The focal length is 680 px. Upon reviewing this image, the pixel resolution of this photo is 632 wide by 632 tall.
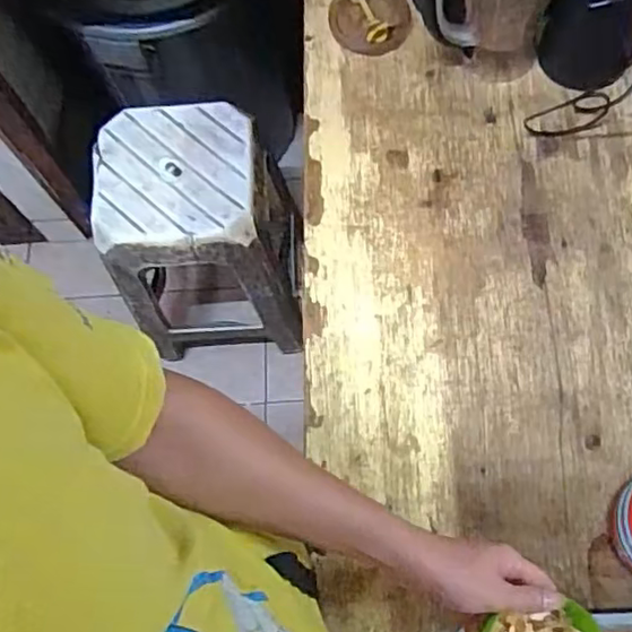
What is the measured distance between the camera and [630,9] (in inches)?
32.29

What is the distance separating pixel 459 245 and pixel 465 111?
20.8 cm

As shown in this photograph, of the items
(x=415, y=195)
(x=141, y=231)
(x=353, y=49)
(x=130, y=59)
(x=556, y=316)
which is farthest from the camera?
(x=130, y=59)

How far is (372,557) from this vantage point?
0.535 m

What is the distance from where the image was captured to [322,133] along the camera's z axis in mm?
932

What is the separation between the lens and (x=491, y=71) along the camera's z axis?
3.066ft

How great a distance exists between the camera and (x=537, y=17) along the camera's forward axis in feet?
2.872

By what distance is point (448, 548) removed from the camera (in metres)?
0.533

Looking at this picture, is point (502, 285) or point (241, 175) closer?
point (502, 285)

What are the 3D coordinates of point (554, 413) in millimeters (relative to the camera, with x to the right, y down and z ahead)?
(268, 109, 741)

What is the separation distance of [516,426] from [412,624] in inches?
9.51

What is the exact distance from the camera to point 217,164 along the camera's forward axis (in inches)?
51.23

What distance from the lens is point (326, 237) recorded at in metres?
0.868

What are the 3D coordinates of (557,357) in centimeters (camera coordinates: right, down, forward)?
(28.0, 4.8, 77.0)

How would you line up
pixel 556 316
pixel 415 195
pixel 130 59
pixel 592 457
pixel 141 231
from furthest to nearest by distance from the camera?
pixel 130 59 → pixel 141 231 → pixel 415 195 → pixel 556 316 → pixel 592 457

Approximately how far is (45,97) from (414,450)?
3.766ft

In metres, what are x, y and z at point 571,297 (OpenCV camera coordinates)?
(0.304, -0.021, 0.796)

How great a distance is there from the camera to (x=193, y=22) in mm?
1340

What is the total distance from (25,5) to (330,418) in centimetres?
102.4

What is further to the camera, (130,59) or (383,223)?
(130,59)

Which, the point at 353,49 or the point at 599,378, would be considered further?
the point at 353,49

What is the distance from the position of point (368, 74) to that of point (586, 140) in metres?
0.306

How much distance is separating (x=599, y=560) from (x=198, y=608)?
19.16 inches
